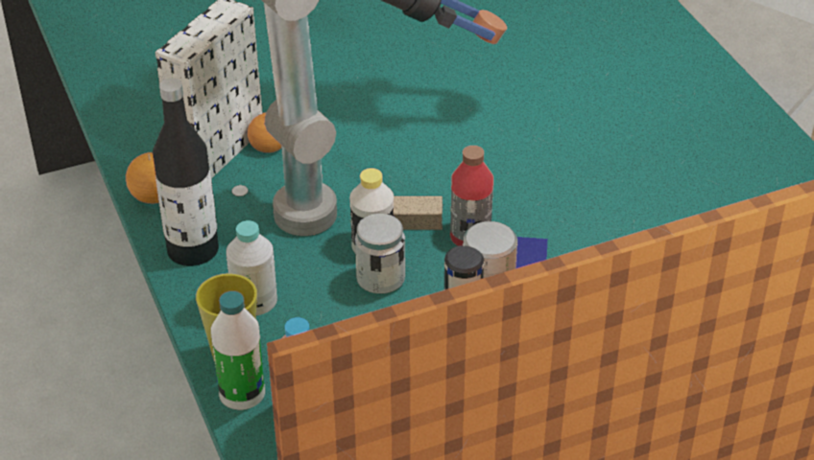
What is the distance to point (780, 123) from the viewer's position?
248.3 cm

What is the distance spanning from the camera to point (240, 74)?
2.355 metres

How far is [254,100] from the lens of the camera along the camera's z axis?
2420mm

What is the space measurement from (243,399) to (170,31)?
883 mm

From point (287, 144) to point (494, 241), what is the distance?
32.5 centimetres

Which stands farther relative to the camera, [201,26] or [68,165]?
[68,165]

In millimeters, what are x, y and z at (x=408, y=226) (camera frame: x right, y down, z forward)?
(2, -5, 2296)

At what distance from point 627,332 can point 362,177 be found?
68.2 cm

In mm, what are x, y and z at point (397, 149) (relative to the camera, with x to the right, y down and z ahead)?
(-14, -128, 2439)

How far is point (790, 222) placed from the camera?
1582mm

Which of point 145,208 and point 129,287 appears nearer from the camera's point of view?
point 145,208

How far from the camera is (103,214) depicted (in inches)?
137.14

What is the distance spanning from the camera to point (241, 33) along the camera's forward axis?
2.315m

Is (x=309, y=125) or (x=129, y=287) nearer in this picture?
(x=309, y=125)

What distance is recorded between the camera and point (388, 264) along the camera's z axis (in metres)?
2.157

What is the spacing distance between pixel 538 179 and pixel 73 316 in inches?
50.19

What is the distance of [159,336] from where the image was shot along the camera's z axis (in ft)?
10.507

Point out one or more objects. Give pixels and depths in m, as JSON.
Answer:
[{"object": "bottle", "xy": [183, 183], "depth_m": 2.138}]
